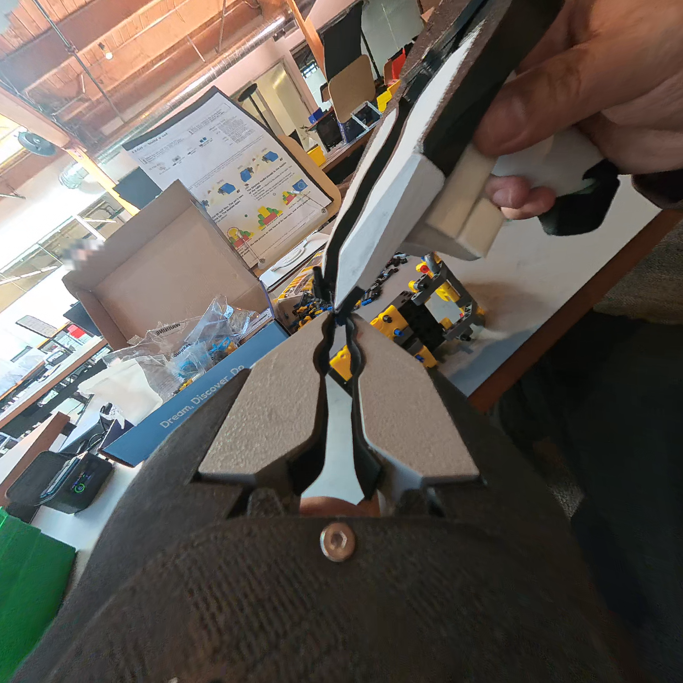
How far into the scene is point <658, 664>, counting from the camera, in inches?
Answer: Approx. 6.8 inches
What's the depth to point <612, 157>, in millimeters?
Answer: Approx. 140 millimeters
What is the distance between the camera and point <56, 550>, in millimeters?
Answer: Approx. 353 millimeters
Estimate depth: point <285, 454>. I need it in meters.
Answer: Approx. 0.068 meters
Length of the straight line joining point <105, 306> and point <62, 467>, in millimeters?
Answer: Approx. 330 millimeters
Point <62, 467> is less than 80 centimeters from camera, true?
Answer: Yes
